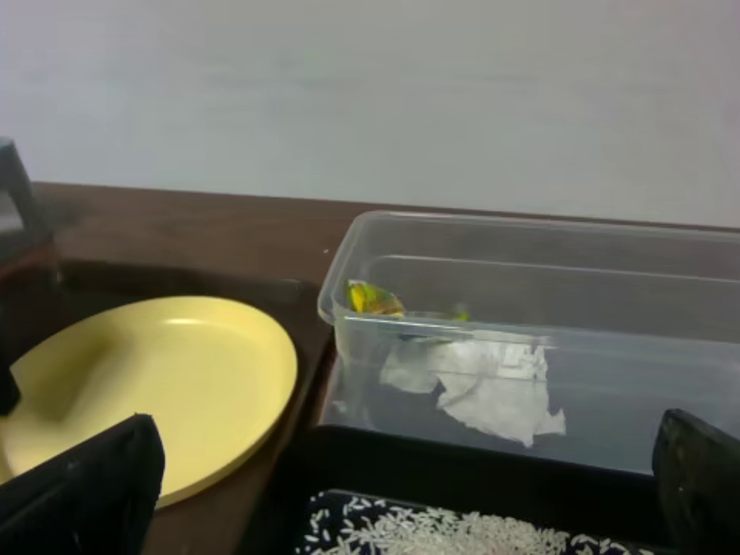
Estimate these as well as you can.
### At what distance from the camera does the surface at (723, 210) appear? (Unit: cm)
It's about 54.8 centimeters away.

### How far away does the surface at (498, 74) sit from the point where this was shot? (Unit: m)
About 0.518 meters from the camera.

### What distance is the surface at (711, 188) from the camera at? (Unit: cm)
Roughly 53.8 centimeters from the viewpoint.

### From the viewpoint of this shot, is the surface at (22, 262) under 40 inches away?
Yep

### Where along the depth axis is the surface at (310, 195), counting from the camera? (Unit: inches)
Its depth is about 25.0 inches.

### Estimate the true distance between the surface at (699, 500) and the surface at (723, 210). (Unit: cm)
Around 60.1 centimeters.

